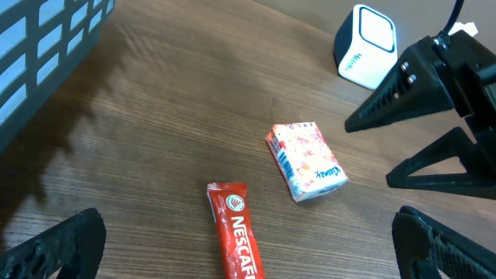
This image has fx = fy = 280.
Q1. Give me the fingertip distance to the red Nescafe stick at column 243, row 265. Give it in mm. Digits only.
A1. 111

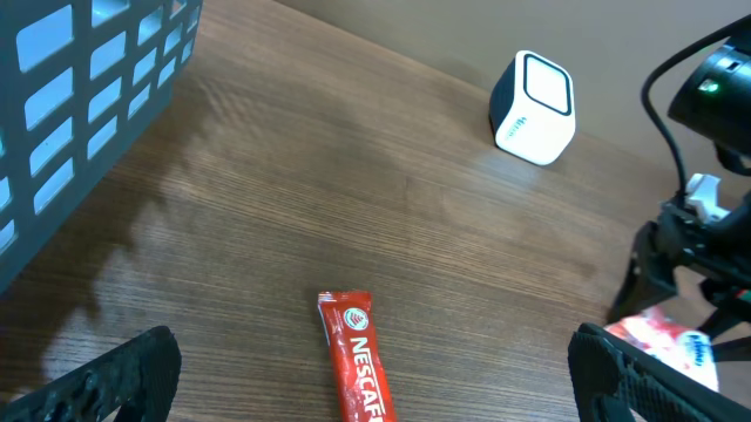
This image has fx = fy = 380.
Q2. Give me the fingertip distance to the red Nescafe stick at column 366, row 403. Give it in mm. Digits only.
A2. 111

